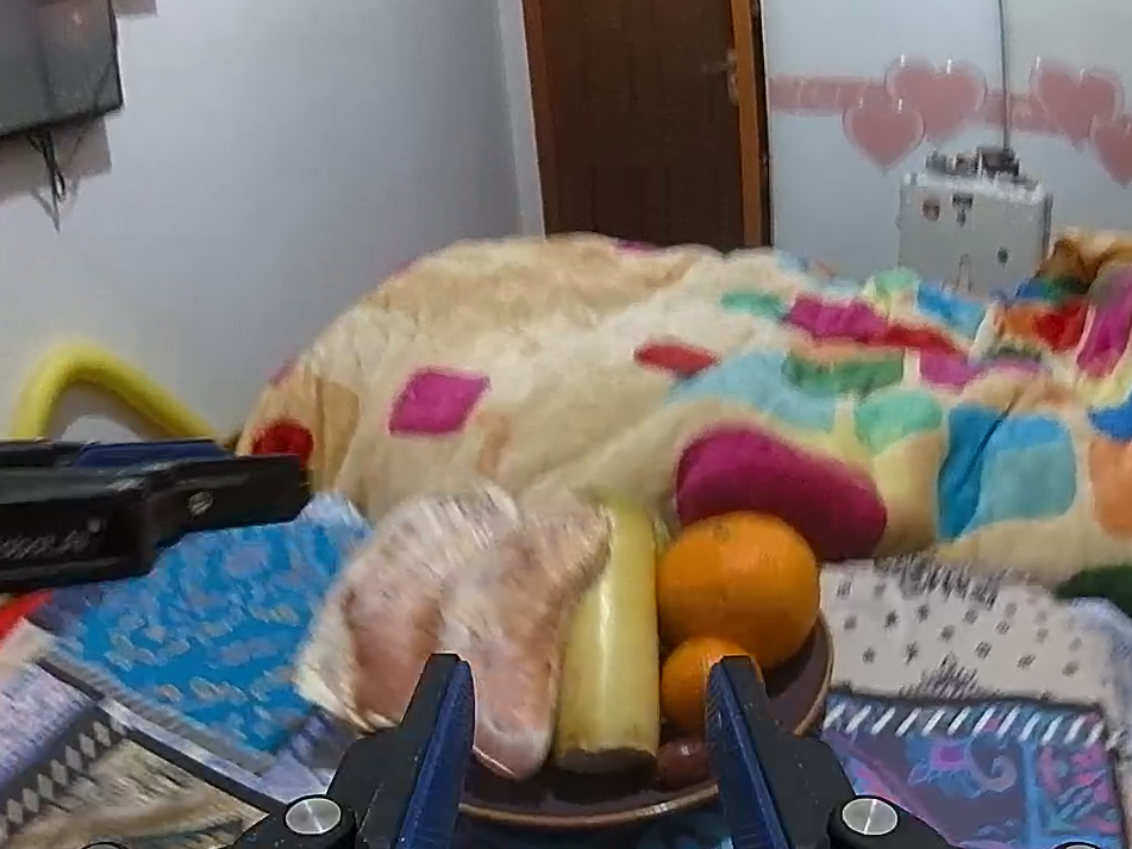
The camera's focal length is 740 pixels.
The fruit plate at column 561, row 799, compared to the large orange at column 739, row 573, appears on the left side in the image.
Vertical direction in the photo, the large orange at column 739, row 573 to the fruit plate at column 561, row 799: down.
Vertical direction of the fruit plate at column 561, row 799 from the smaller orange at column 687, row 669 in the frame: down
